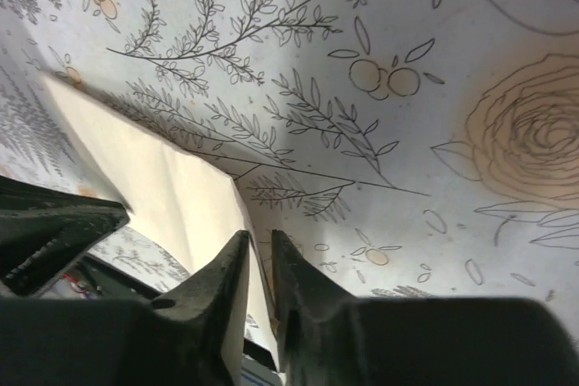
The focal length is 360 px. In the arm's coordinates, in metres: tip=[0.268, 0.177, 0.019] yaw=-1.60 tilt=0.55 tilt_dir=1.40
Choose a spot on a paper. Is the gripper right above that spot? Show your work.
Paper: at (180, 197)
Going straight down, the gripper lands at: (279, 211)
Error right in the image ~ -0.060 m
Error up in the image ~ -0.020 m, ignoring height (the point only appears above the landing spot because of the viewpoint)
Image right, in the arm's axes = (cos(yaw), sin(yaw)) = (cos(-1.60), sin(-1.60)) = (-0.029, -1.000)
Image up, in the arm's axes = (-sin(yaw), cos(yaw)) = (1.000, -0.029)
Move = error right * image right + error up * image up = -0.060 * (-0.029, -1.000) + (-0.020) * (1.000, -0.029) = (-0.018, 0.061) m
New position = tip + move = (0.268, 0.177) + (-0.018, 0.061) = (0.250, 0.238) m
Distance to move = sqrt((-0.018)**2 + 0.061**2) = 0.064 m
Lined up (within 0.02 m)? 0.064 >= 0.02, so no
